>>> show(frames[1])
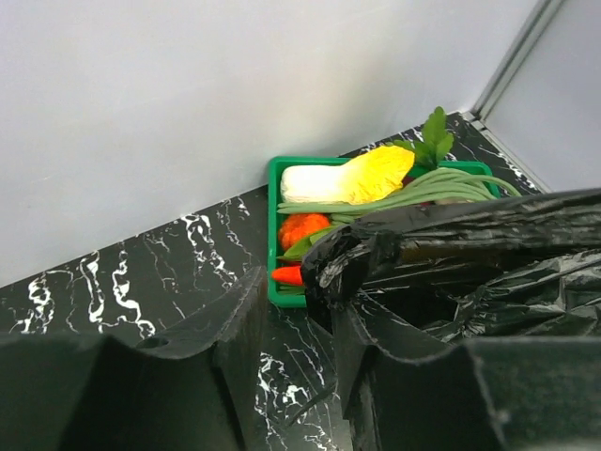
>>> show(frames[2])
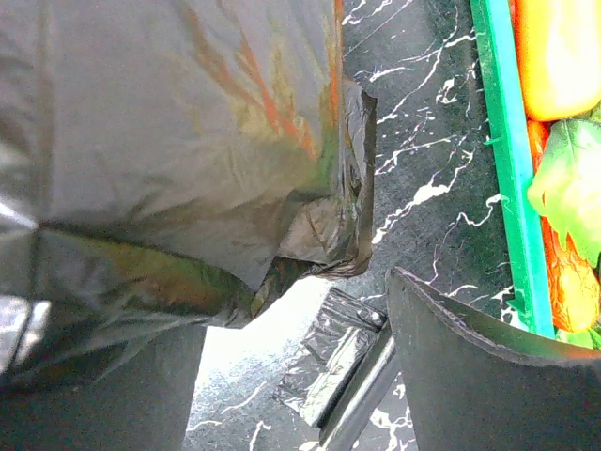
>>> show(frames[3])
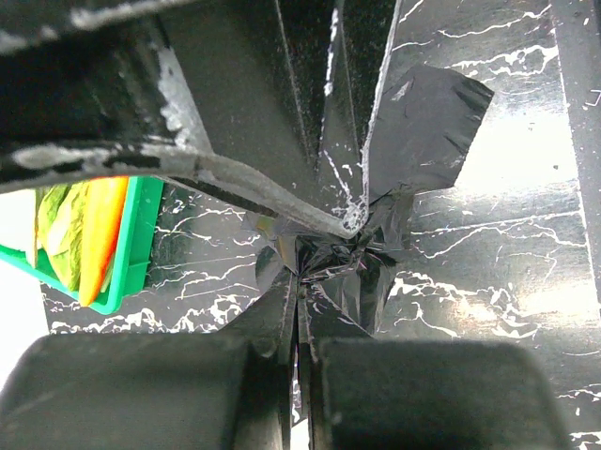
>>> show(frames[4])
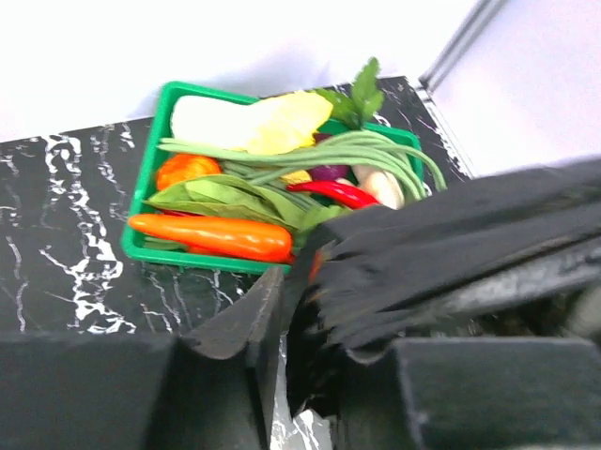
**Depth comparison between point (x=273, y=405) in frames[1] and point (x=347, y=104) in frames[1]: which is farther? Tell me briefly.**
Farther: point (x=347, y=104) in frames[1]

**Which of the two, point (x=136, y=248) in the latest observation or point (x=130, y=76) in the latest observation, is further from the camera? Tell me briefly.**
Point (x=130, y=76) in the latest observation is deeper.

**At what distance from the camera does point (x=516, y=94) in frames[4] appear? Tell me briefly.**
Somewhere near 599 mm.

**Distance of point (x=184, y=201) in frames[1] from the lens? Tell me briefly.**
570 mm, roughly.

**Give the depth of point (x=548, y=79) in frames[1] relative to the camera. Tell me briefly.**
About 666 mm from the camera.

